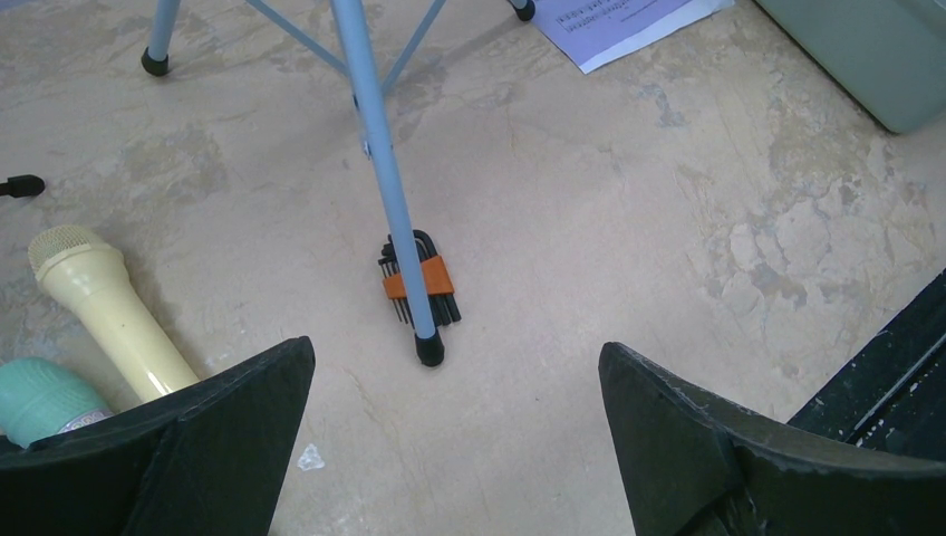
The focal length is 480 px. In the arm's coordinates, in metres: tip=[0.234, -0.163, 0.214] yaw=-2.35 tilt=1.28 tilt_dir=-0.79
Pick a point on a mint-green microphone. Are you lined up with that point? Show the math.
Mint-green microphone: pixel (50, 402)
Spot straight below the gripper: (457, 431)
Error right in the picture ≈ -0.245 m
Error up in the picture ≈ 0.009 m
Picture right, in the arm's axes = (cos(yaw), sin(yaw)) = (cos(-2.35), sin(-2.35)) = (-0.703, -0.711)
Picture up, in the arm's axes = (-sin(yaw), cos(yaw)) = (0.711, -0.703)
Move = error right * picture right + error up * picture up = -0.245 * (-0.703, -0.711) + 0.009 * (0.711, -0.703) = (0.179, 0.168) m
Target = tip + move = (0.234, -0.163) + (0.179, 0.168) = (0.413, 0.005) m
Length of the move = sqrt(0.179^2 + 0.168^2) = 0.245 m
Lined up (within 0.02 m)? 0.245 >= 0.02, so no
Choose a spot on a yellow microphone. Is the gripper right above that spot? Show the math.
Yellow microphone: pixel (77, 265)
Spot straight below the gripper: (457, 431)
Error right in the picture ≈ -0.255 m
Error up in the picture ≈ 0.098 m
Picture right, in the arm's axes = (cos(yaw), sin(yaw)) = (cos(-2.35), sin(-2.35)) = (-0.703, -0.711)
Picture up, in the arm's axes = (-sin(yaw), cos(yaw)) = (0.711, -0.703)
Move = error right * picture right + error up * picture up = -0.255 * (-0.703, -0.711) + 0.098 * (0.711, -0.703) = (0.249, 0.112) m
Target = tip + move = (0.234, -0.163) + (0.249, 0.112) = (0.483, -0.051) m
Length of the move = sqrt(0.249^2 + 0.112^2) = 0.273 m
Lined up (within 0.02 m)? 0.273 >= 0.02, so no
